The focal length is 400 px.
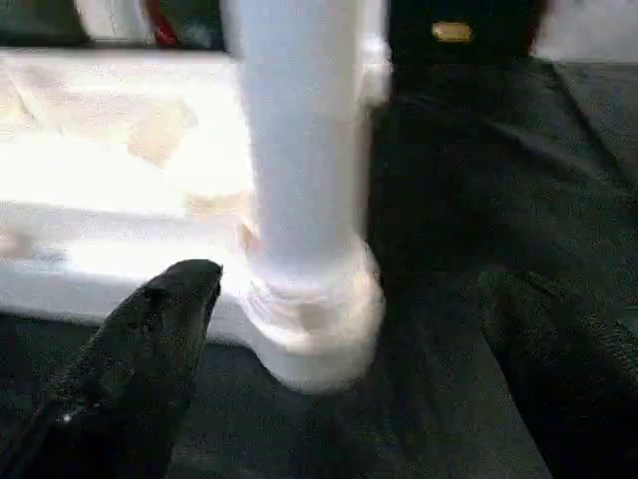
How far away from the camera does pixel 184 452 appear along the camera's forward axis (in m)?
0.183

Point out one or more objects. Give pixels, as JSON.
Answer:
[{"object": "leg", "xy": [298, 129]}]

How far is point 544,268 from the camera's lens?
26.5cm
